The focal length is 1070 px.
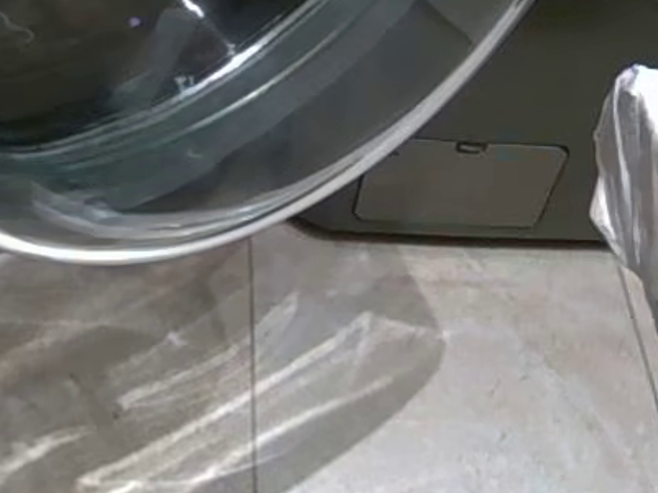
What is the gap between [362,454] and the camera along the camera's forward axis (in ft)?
2.947

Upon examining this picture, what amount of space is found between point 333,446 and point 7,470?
26.2cm

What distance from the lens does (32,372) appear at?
35.49 inches

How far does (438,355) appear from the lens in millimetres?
962

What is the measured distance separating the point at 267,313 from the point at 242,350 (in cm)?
4.4

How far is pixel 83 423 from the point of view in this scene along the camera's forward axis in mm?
882

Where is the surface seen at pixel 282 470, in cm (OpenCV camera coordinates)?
(-4.2, 17.7, 88.1)

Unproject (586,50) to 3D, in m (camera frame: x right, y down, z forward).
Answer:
(0.188, -0.148, 0.824)

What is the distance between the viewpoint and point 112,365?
916 mm

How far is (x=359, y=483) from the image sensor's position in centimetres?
88.5

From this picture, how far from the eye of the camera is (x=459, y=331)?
38.62 inches

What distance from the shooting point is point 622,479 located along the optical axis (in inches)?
36.09

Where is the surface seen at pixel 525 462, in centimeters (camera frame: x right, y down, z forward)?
(15.2, 17.1, 91.4)

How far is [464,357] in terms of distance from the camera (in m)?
0.966

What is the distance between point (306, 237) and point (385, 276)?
8.0 cm
